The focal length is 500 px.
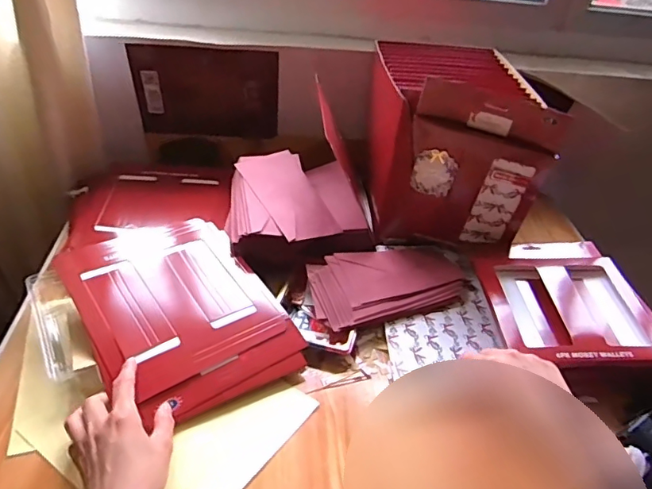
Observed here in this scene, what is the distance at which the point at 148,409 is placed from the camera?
503 mm

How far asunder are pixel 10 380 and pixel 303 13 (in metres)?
0.75

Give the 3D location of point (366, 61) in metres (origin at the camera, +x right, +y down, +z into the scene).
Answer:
(0.070, -0.308, 0.857)

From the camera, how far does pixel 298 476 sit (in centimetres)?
48.1

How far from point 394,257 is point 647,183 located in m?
1.16

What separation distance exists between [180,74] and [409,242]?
1.517 feet

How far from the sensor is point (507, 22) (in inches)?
34.56

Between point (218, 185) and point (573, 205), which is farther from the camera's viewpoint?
point (573, 205)

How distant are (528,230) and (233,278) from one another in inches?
20.74

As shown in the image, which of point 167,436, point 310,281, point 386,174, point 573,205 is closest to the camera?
point 167,436

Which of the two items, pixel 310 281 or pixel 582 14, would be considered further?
pixel 582 14

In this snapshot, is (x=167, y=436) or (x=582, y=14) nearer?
(x=167, y=436)

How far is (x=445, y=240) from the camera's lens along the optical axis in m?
0.76

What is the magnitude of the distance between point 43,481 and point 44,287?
0.899 feet

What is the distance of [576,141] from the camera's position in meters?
1.52

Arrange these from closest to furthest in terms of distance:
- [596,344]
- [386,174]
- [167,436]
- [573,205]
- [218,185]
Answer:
1. [167,436]
2. [596,344]
3. [386,174]
4. [218,185]
5. [573,205]

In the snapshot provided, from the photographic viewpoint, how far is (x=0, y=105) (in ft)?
2.55

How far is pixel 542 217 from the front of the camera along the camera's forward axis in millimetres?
877

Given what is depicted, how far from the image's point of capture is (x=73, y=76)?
74.4 cm

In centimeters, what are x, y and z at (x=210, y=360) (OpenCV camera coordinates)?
(-12.9, 13.0, 55.8)

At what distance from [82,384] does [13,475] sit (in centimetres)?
12.1

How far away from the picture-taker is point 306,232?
680 millimetres

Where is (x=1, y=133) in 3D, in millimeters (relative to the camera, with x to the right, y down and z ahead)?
(-493, -167, 797)
